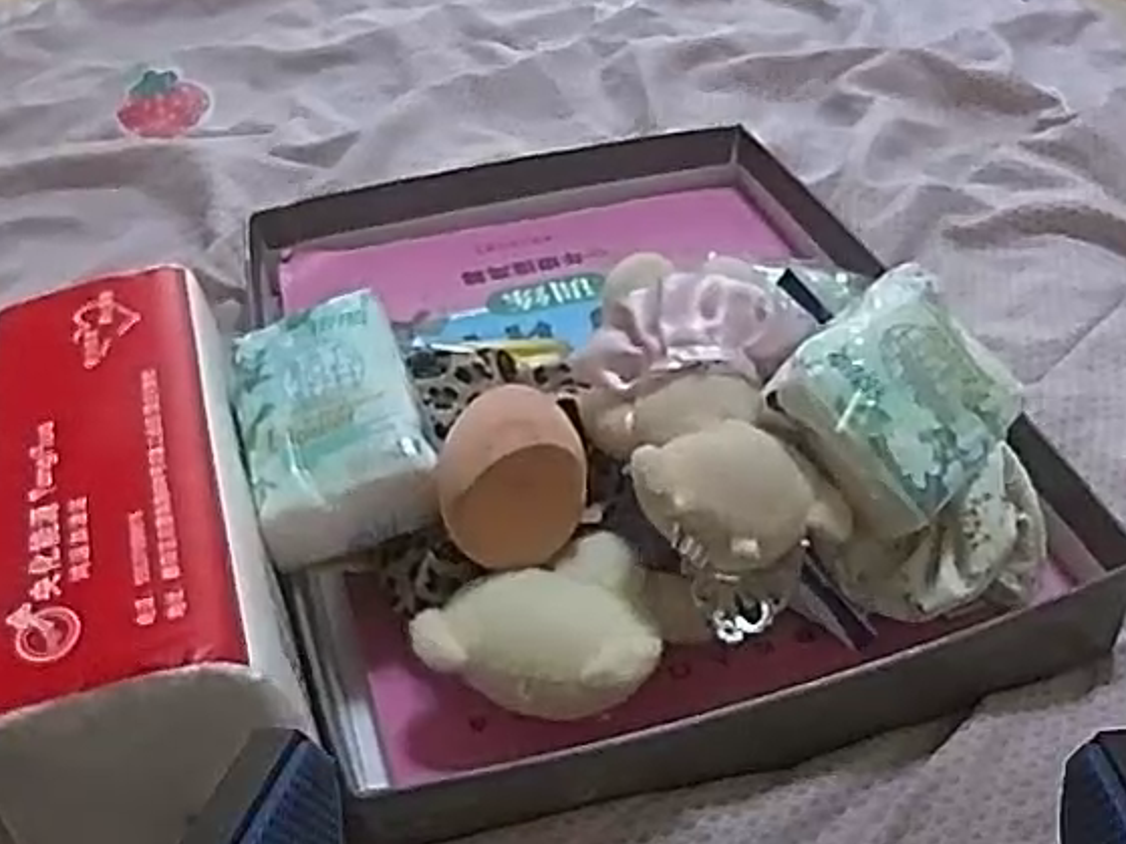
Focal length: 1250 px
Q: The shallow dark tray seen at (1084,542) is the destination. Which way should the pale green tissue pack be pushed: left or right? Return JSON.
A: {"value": "right"}
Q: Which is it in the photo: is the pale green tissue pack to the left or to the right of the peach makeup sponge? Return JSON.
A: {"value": "left"}
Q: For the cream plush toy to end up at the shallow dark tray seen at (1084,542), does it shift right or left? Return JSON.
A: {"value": "right"}
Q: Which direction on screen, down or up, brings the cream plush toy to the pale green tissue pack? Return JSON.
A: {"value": "up"}
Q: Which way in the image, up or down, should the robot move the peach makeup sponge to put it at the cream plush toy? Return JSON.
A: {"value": "down"}
